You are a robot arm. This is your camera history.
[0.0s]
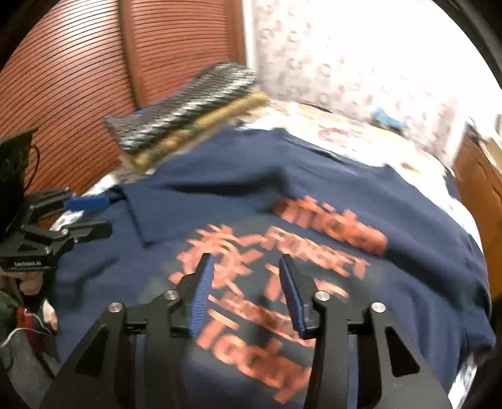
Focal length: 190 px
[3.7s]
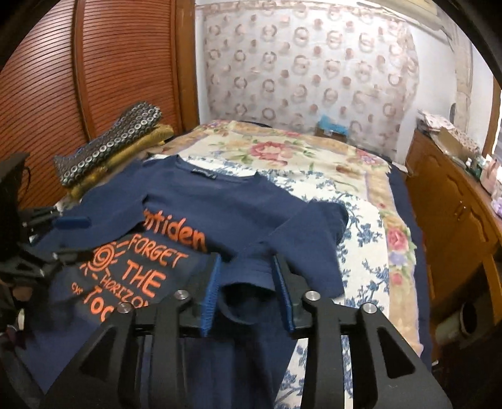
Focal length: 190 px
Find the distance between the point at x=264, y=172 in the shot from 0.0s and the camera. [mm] That's 209mm.
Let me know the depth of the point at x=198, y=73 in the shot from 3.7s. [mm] I'd say 1822mm.
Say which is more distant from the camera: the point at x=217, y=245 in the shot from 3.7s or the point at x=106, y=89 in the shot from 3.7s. That would be the point at x=106, y=89 in the shot from 3.7s.
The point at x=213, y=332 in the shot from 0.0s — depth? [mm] About 126mm from the camera.
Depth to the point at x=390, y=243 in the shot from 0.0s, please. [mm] It's roughly 146mm from the lens.
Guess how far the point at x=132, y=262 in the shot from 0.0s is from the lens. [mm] About 174mm from the camera.
